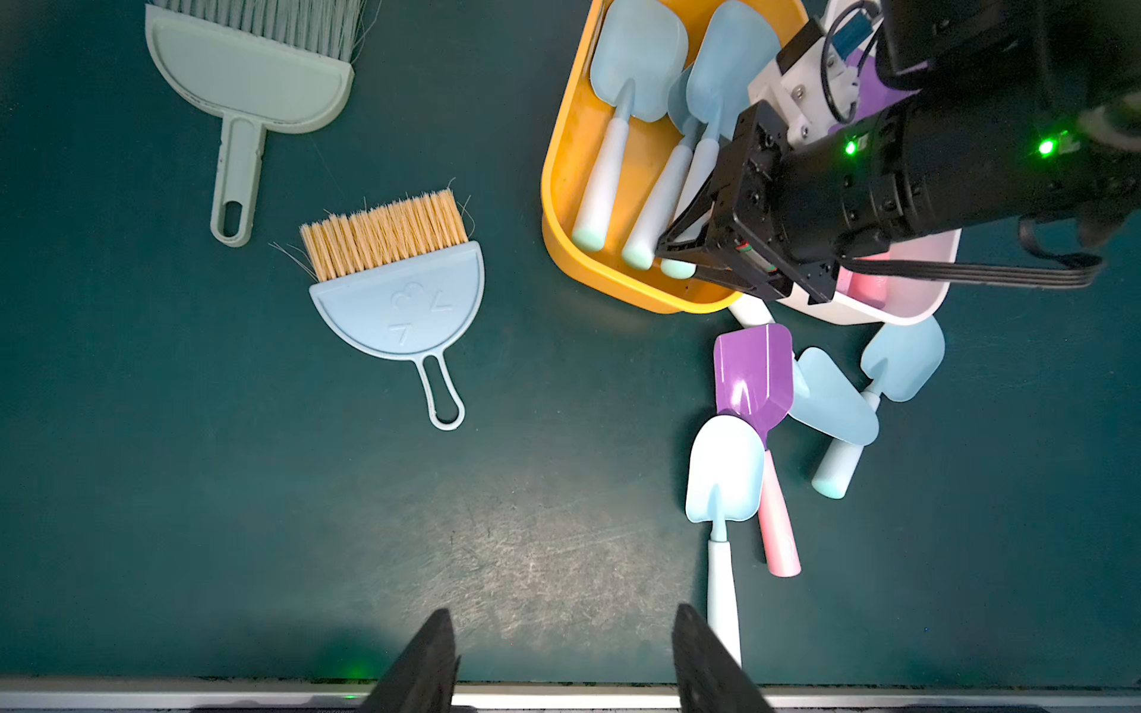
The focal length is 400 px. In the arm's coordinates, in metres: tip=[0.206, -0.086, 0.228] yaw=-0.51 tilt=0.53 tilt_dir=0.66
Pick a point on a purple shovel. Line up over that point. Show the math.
Purple shovel: pixel (750, 352)
Going straight down, the gripper lands at: (500, 450)
Gap right in the picture ≈ 0.206 m
Gap up in the picture ≈ 0.073 m
Picture right, in the arm's axes = (cos(yaw), sin(yaw)) = (cos(-0.51), sin(-0.51)) = (0.873, -0.488)
Picture up, in the arm's axes = (-sin(yaw), cos(yaw)) = (0.488, 0.873)
Move = gap right * picture right + gap up * picture up = 0.206 * (0.873, -0.488) + 0.073 * (0.488, 0.873) = (0.215, -0.037) m
Target = tip + move = (0.206, -0.086) + (0.215, -0.037) = (0.421, -0.123) m
Length of the move = sqrt(0.215^2 + (-0.037)^2) = 0.218 m
Lined up to begin with (within 0.02 m)? 0.218 >= 0.02, so no
